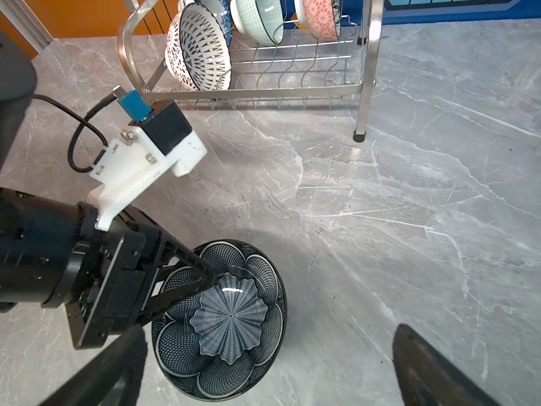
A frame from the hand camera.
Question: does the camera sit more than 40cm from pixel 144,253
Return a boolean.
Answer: false

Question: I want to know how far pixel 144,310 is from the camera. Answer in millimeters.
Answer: approximately 173mm

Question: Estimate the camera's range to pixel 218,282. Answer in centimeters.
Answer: approximately 25.9cm

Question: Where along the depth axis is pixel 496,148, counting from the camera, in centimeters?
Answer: approximately 31.2cm

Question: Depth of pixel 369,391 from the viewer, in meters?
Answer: approximately 0.215m

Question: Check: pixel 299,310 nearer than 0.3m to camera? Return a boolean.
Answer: true

